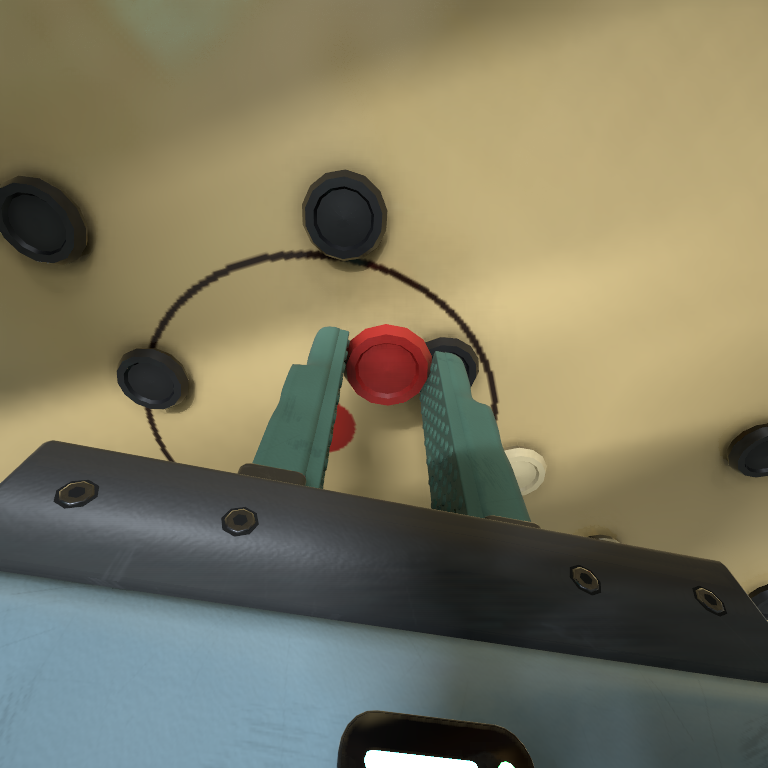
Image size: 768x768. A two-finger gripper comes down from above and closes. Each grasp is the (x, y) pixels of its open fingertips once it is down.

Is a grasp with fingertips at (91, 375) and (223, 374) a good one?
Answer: Yes

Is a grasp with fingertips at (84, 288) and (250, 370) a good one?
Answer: No

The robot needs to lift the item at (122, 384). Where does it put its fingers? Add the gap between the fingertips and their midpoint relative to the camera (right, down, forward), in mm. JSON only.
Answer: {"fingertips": [[102, 335], [206, 410]], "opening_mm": 53, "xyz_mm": [-103, -4, 194]}

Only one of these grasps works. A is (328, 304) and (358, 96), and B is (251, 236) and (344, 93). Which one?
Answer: A

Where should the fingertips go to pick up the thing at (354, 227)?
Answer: [[278, 173], [409, 250]]

